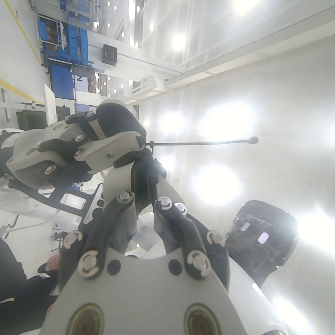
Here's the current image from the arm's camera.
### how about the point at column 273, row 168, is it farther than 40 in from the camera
Yes

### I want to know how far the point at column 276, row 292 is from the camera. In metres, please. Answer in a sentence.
From the viewpoint of this photo, the point at column 276, row 292 is 2.408 m away.

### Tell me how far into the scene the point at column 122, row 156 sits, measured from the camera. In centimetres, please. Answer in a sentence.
Measured from the camera, the point at column 122, row 156 is 12.3 cm away.

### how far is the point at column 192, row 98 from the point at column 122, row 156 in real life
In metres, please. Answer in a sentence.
The distance separating the point at column 122, row 156 and the point at column 192, row 98 is roughly 3.803 m.

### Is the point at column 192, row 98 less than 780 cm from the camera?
Yes

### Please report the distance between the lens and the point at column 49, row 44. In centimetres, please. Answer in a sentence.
In this image, the depth of the point at column 49, row 44 is roughly 379.9 cm.

